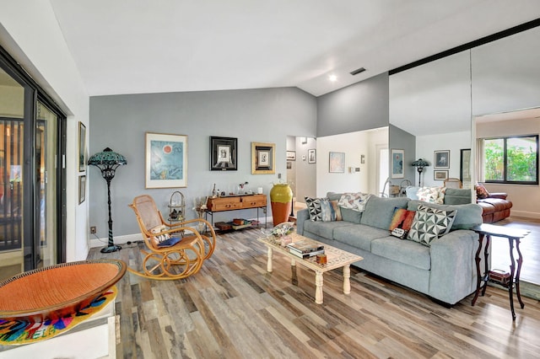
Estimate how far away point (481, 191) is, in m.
3.33
